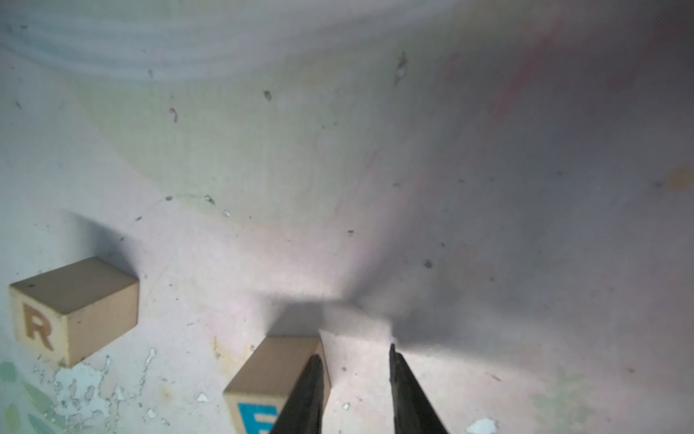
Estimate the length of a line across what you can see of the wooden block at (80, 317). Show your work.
True size ≈ 4.1 cm
Edge pixels: (63, 267), (92, 353)
Apparent size = √((92 - 63)² + (353 - 267)²) = 91 px
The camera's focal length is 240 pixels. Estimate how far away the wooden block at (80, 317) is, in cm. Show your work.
Distance = focal length · true size / apparent size = 240 · 4.1 / 91 = 10.8 cm
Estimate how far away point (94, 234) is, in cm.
12.4
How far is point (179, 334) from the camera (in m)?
0.13
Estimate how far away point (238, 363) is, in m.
0.12
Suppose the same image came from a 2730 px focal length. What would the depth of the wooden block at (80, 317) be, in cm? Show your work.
Distance = focal length · true size / apparent size = 2730 · 4.1 / 91 = 123.0 cm
